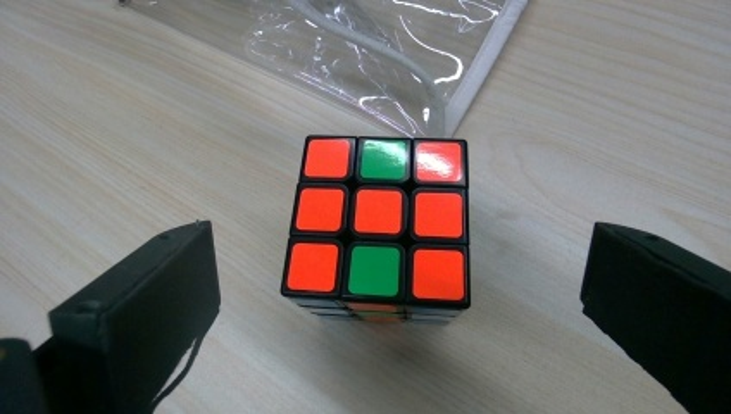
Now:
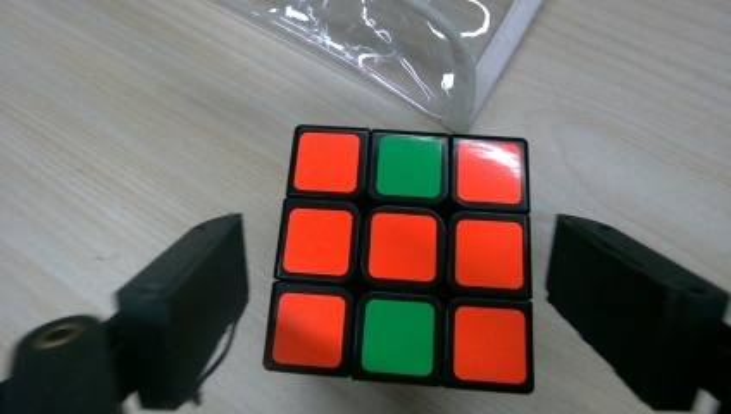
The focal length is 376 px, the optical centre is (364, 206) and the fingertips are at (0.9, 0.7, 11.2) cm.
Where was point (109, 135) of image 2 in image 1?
[166, 161]
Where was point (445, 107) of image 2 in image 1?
[424, 133]
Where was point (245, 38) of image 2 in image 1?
[272, 88]
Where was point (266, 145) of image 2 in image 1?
[285, 165]
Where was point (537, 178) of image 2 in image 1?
[499, 184]
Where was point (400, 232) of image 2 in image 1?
[376, 202]
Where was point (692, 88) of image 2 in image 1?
[623, 114]
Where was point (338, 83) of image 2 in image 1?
[343, 119]
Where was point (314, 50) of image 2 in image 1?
[325, 95]
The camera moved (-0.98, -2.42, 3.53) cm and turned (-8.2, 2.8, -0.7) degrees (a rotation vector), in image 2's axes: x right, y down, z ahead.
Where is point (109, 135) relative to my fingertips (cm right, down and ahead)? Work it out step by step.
In image 1: (166, 161)
Lens distortion: small
Corrected for the turn = (166, 161) rotated by (8.2, -2.8, 0.7) degrees = (137, 100)
Parallax in y = 100 - 135 = -35 px
Pixels from centre = 100 - 206 = -106 px
Depth = (focal length * move down - pixels from centre * move ahead) / parallax = (376 * (-2.42) - (-106) * 3.53) / (-35) = (-909.92 - (-374.18)) / (-35) = -535.74 / (-35) = 15.3 cm
Right of the camera = (x - centre x) * depth / focal length = (109 - 364) * 15.3 / 376 = -10.4 cm
Down from the camera = (y - centre y) * depth / focal length = (135 - 206) * 15.3 / 376 = -2.9 cm
Offset = (right, down, depth) - fingertips = (-10.4, -2.9, 15.3) - (0.9, 0.7, 11.2) = (-11.3, -3.6, 4.1) cm
Would the fingertips close on that exact spot? no
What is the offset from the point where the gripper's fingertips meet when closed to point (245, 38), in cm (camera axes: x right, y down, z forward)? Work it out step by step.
In image 1: (272, 88)
Lens distortion: small
Corrected for the turn = (272, 88) rotated by (8.2, -2.8, 0.7) degrees = (248, 22)
Parallax in y = 22 - 38 = -16 px
Pixels from centre = 22 - 206 = -184 px
Depth = (focal length * move down - pixels from centre * move ahead) / parallax = (376 * (-2.42) - (-184) * 3.53) / (-16) = (-909.92 - (-649.52)) / (-16) = -260.4 / (-16) = 16.3 cm
Right of the camera = (x - centre x) * depth / focal length = (245 - 364) * 16.3 / 376 = -5.2 cm
Down from the camera = (y - centre y) * depth / focal length = (38 - 206) * 16.3 / 376 = -7.3 cm
Offset = (right, down, depth) - fingertips = (-5.2, -7.3, 16.3) - (0.9, 0.7, 11.2) = (-6.1, -8.0, 5.1) cm
Would the fingertips close on that exact spot? no
